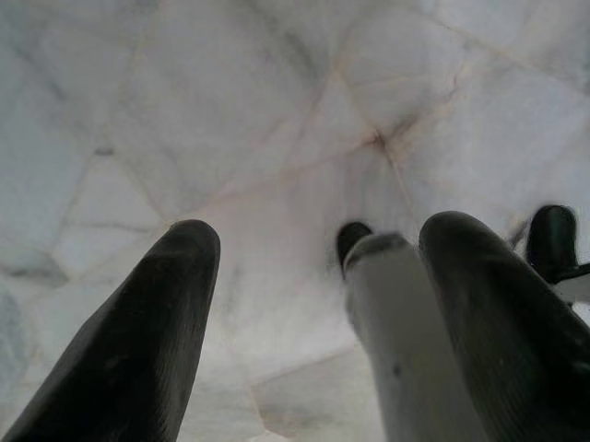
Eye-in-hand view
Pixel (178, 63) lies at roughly 62.6 cm from the camera.
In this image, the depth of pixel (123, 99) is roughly 63.1 cm.
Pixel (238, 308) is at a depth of 64.7 cm.
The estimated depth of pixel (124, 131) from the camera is 63.3 cm.
